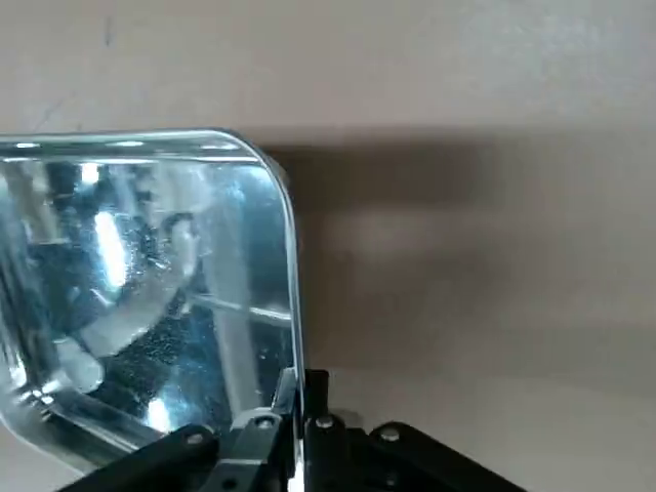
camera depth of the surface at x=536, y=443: 7.2 in
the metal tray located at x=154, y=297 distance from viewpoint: 9.0 in
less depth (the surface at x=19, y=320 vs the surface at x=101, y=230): the surface at x=101, y=230
